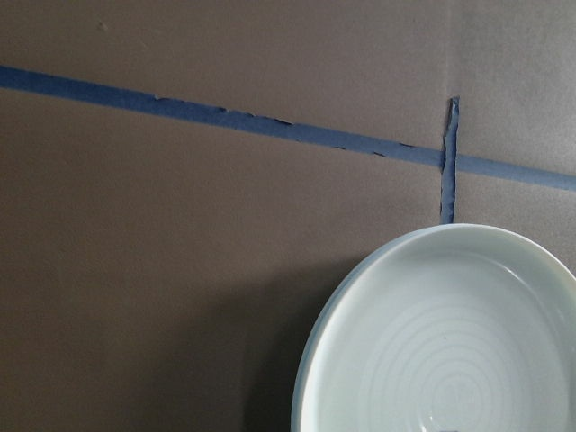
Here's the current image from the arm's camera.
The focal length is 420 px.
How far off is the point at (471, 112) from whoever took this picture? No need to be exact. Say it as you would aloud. twenty-seven centimetres
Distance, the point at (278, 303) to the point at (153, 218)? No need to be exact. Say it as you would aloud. eight centimetres
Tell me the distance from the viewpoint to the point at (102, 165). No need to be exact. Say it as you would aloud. twenty centimetres
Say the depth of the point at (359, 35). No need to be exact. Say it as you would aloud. twenty-five centimetres
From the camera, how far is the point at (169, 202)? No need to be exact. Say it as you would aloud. twenty-one centimetres
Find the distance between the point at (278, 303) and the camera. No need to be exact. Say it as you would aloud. twenty-two centimetres
